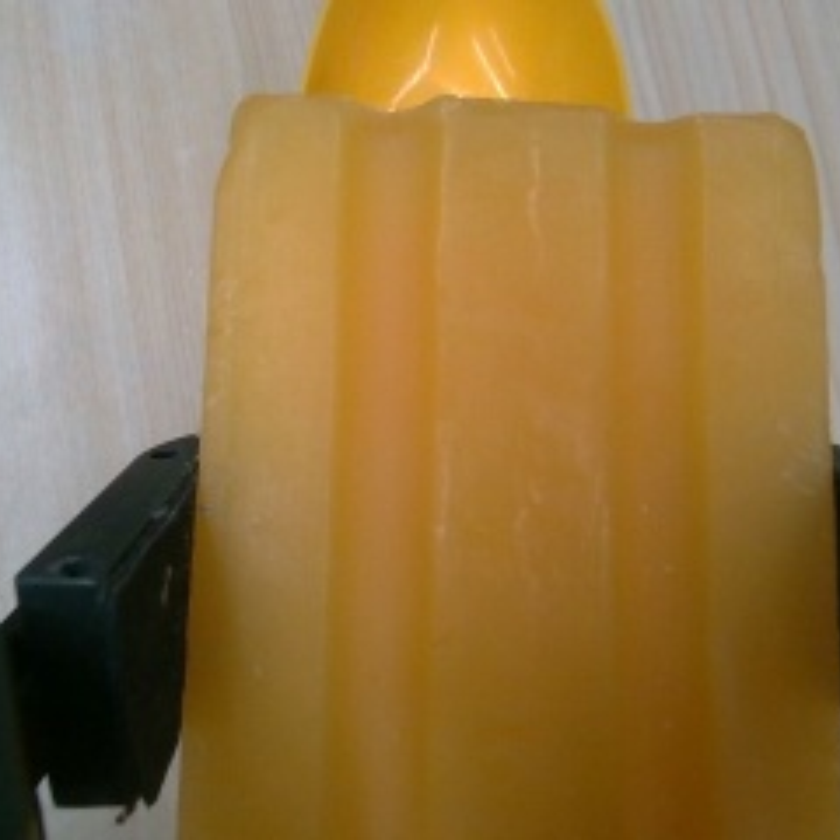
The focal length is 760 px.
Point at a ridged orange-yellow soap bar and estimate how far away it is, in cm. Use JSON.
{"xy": [516, 617], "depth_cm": 7.6}
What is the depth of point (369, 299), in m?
0.08
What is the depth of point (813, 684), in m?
0.08
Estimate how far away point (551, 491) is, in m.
0.08
